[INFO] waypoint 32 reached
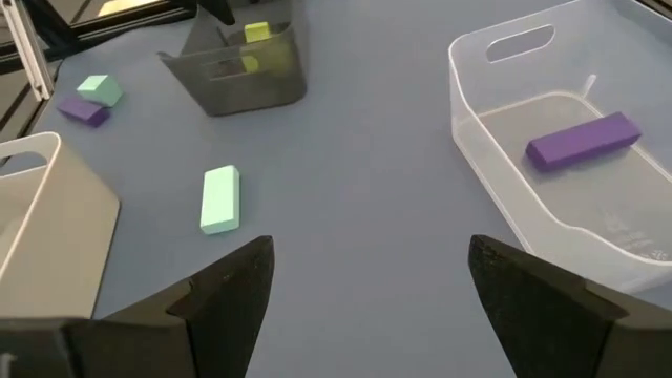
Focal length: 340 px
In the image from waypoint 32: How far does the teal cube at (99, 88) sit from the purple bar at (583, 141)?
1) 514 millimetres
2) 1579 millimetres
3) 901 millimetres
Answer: 1
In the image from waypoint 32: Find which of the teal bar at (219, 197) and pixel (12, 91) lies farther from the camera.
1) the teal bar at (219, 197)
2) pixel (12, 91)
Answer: 2
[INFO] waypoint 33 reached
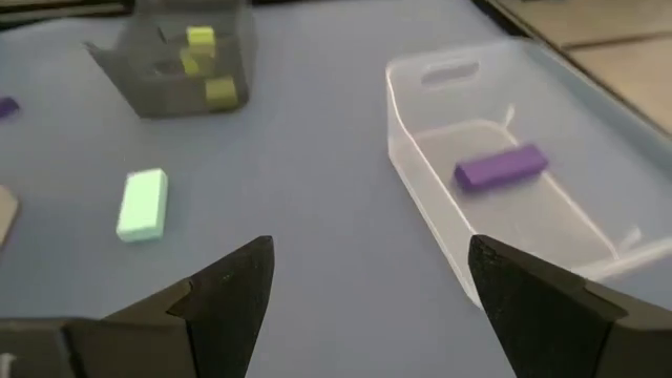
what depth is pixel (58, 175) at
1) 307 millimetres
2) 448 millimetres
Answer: 1
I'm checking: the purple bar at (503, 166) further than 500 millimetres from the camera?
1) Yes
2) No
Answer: 2
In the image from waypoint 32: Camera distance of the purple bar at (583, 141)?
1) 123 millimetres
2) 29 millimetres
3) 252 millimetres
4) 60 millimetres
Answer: 3
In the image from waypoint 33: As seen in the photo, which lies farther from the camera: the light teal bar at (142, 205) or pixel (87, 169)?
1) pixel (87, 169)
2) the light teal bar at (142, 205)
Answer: 1
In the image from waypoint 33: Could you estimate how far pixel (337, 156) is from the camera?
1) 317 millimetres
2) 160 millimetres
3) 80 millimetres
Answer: 1
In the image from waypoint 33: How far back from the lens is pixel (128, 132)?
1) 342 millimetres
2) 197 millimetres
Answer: 1
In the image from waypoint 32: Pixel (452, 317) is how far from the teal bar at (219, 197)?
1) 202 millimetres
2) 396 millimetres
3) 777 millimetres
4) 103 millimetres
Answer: 1
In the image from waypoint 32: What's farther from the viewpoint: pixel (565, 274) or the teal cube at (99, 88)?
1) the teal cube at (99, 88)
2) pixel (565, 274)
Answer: 1
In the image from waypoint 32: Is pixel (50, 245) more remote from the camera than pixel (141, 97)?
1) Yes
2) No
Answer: 2
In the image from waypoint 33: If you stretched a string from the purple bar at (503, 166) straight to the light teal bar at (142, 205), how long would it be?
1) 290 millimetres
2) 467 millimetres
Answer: 1
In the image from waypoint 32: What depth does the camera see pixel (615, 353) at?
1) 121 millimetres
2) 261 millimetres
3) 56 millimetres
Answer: 3
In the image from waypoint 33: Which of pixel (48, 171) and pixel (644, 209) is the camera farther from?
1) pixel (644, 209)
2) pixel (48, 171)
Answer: 2
